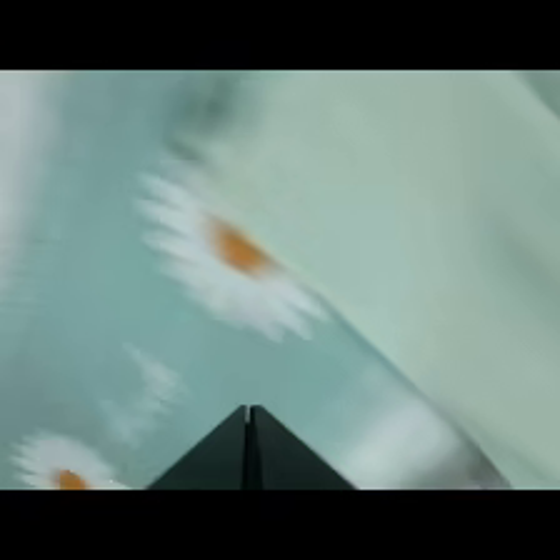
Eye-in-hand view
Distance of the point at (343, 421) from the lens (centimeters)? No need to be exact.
Its depth is about 41 cm.
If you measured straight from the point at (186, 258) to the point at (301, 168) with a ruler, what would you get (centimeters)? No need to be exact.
Roughly 11 cm.
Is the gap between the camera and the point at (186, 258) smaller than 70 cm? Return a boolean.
True
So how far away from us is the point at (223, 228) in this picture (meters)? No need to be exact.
It's 0.40 m away.
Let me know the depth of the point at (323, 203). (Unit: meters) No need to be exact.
That's 0.36 m.
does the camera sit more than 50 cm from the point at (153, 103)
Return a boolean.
False
